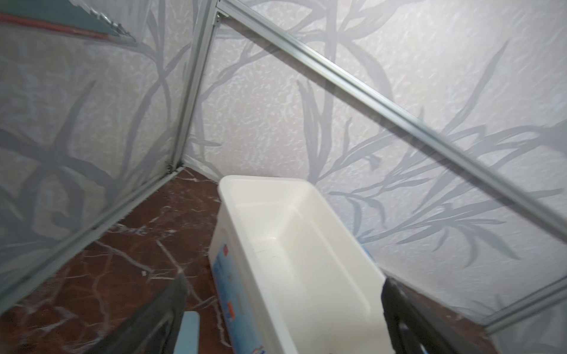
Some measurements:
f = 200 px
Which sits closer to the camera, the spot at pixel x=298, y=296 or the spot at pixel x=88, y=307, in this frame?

the spot at pixel x=88, y=307

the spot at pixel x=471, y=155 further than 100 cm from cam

no

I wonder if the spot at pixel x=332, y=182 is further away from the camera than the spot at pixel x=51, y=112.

yes

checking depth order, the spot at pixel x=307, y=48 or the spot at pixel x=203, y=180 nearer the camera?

the spot at pixel x=307, y=48

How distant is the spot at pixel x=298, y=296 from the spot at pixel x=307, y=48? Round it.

50 cm

